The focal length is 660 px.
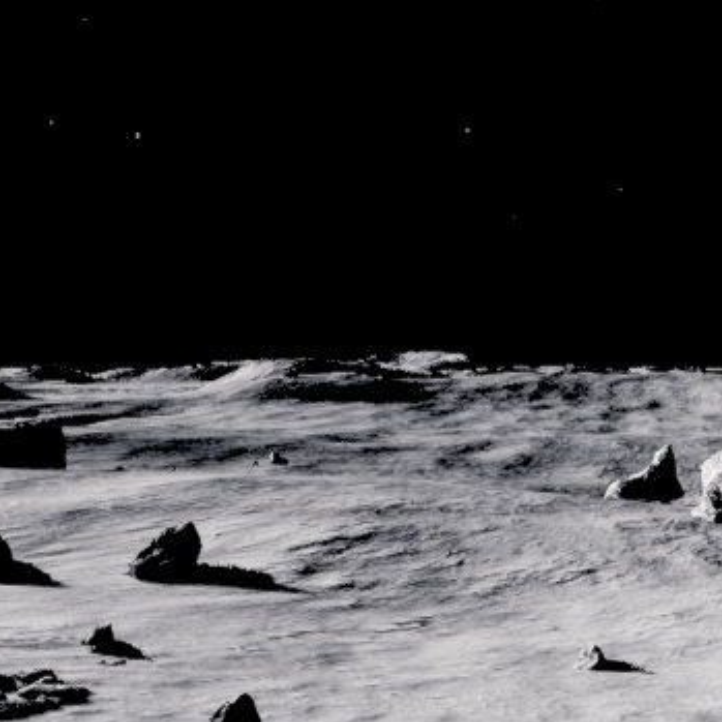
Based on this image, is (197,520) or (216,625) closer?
(216,625)

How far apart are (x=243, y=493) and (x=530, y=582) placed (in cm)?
3310

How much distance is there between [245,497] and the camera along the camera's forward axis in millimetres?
51896

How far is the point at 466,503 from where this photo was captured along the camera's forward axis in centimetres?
4793

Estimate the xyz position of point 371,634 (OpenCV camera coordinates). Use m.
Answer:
(0.39, 7.62, 18.00)

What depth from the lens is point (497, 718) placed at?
9737 millimetres

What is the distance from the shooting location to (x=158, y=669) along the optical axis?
13.6 m

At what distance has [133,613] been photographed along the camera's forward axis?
2055 centimetres

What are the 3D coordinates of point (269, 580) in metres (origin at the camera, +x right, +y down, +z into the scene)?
(-3.46, 9.00, 26.92)

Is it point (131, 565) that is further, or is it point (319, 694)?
point (131, 565)

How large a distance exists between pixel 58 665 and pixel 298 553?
754 inches

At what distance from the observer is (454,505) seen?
4669cm

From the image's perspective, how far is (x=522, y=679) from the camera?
41.3 feet

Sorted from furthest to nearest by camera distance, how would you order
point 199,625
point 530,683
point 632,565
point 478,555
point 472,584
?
point 478,555, point 632,565, point 472,584, point 199,625, point 530,683

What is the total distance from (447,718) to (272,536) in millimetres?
27917

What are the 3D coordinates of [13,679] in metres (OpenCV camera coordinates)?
(-5.87, 5.59, 12.06)

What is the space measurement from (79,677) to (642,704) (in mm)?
9976

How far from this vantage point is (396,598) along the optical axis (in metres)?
23.2

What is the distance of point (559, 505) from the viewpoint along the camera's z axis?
153ft

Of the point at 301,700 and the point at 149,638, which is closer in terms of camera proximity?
the point at 301,700

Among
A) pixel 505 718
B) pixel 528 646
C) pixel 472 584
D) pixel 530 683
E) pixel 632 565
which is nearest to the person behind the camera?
pixel 505 718

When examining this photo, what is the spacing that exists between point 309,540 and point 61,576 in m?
11.5

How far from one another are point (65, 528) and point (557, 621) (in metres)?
34.1
